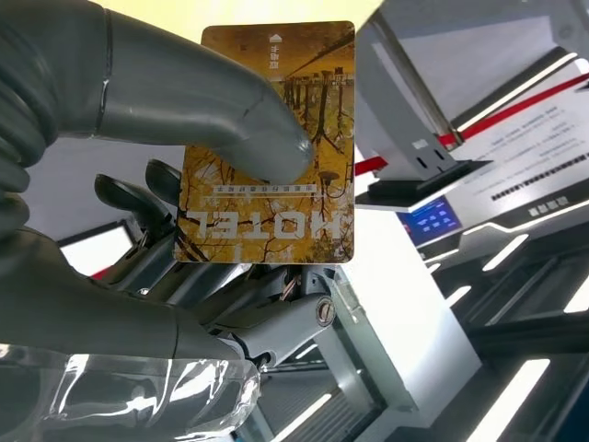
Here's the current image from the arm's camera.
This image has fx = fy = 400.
1. Which is nearer to us in this shot, the surface at (x=391, y=308) or the surface at (x=459, y=198)?
surface at (x=391, y=308)
2. Who's closer to the camera, the surface at (x=532, y=401) or the surface at (x=575, y=100)?
surface at (x=532, y=401)
3. How far apart, point to point, are the surface at (x=80, y=153) and the surface at (x=459, y=198) (meters)? Number only.
5.87
4. What's the distance from my viewpoint to the surface at (x=80, y=153) (meters)? Number only.
2.06
